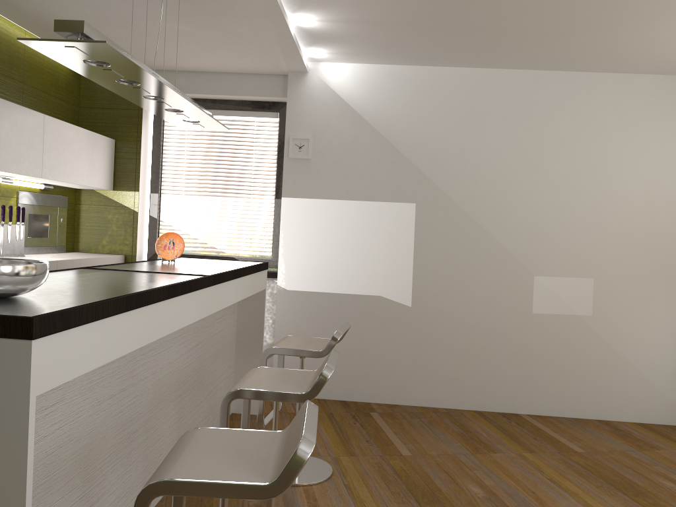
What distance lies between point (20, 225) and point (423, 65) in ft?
10.6

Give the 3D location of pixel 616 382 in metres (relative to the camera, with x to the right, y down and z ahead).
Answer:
(2.22, 1.03, 4.67)

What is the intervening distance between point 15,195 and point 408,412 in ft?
11.0

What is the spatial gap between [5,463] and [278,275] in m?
3.46

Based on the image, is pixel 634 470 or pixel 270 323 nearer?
pixel 634 470

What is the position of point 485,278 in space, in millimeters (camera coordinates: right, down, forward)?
(1188, 199, 4715)

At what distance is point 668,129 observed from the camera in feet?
15.0

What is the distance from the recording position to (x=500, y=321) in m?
4.72

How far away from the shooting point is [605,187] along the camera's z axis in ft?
15.2

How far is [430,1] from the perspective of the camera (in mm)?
3416

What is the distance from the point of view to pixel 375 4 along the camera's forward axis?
3.50 meters

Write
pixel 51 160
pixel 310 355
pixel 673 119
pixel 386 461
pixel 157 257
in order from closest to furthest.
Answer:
pixel 310 355 → pixel 386 461 → pixel 51 160 → pixel 673 119 → pixel 157 257

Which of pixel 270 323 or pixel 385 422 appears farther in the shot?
pixel 270 323

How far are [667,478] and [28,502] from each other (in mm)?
3555

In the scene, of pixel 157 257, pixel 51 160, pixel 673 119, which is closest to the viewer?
pixel 51 160

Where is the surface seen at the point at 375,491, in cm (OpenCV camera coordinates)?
(20, 128, 315)

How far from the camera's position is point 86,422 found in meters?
2.10

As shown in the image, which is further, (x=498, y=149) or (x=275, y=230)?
(x=275, y=230)

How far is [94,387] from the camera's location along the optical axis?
2.15 metres

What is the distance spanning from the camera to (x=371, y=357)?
480 centimetres

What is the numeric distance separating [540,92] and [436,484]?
3102 millimetres

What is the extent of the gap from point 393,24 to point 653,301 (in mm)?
2956

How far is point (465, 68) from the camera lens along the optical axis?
184 inches
